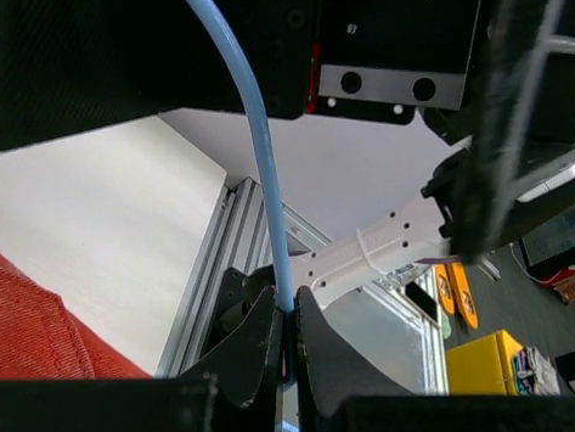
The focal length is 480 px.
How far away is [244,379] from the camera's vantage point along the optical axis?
0.252 feet

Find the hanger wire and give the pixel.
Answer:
(269,188)

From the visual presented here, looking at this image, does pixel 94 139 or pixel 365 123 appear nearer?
pixel 94 139

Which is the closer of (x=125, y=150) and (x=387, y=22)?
(x=387, y=22)

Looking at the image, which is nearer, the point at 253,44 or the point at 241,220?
the point at 253,44

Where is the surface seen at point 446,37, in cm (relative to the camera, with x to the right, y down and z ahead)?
(4.3, -4.8, 13.1)

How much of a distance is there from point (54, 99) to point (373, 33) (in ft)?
0.282

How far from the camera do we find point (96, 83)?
0.109 meters

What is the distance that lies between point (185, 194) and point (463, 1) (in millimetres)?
645

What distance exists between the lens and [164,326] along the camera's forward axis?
1.945 feet

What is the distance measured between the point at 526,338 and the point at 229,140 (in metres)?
3.713

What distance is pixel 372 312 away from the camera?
3.143ft

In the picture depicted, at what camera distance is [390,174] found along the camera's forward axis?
81.9 centimetres

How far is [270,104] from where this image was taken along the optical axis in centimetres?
13.9

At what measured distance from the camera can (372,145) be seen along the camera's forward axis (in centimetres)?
78.4

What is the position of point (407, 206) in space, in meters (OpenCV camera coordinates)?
(0.126, -0.010, 0.501)

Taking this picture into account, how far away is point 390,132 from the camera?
2.505ft

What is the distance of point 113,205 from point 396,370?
615 millimetres
